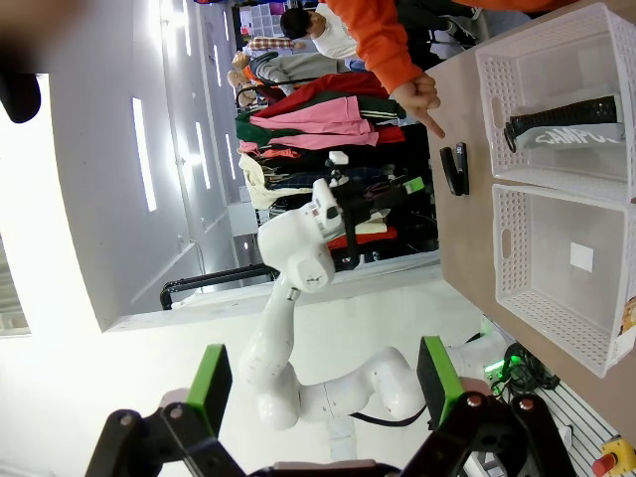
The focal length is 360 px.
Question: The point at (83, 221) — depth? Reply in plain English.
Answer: From the lens, the point at (83, 221) is about 77.6 in away.

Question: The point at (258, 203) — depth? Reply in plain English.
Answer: From the lens, the point at (258, 203) is about 82.2 in away.

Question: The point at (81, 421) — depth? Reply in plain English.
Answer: From the lens, the point at (81, 421) is about 83.7 in away.

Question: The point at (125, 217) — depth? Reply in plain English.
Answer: From the lens, the point at (125, 217) is about 101.1 in away.

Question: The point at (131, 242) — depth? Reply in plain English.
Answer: From the lens, the point at (131, 242) is about 102.9 in away.

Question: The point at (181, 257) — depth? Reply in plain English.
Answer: From the lens, the point at (181, 257) is about 143.2 in away.

